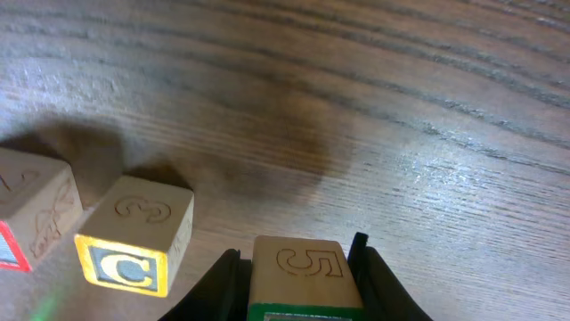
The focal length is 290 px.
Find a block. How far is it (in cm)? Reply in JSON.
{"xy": [134, 235], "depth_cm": 9.4}
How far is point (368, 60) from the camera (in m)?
0.082
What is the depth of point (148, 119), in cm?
9.8
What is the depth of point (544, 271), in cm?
13.2
